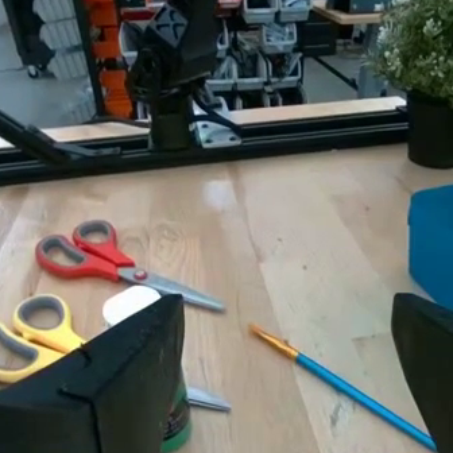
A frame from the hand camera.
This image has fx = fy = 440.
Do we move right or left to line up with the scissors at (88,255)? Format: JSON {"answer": "left"}
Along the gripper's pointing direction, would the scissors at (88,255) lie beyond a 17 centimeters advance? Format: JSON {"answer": true}
